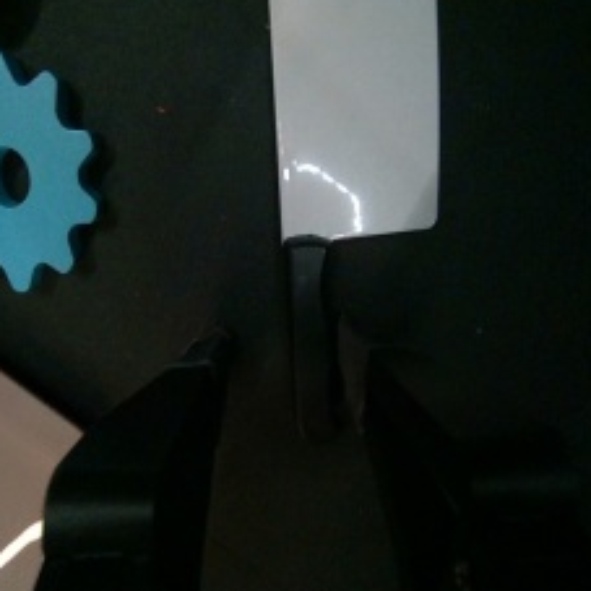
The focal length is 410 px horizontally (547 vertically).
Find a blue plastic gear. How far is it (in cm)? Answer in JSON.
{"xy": [9, 167], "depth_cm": 13.2}
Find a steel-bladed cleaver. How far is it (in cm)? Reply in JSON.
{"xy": [352, 95], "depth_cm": 13.3}
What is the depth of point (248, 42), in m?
0.13
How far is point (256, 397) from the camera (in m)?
0.15
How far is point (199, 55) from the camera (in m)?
0.13
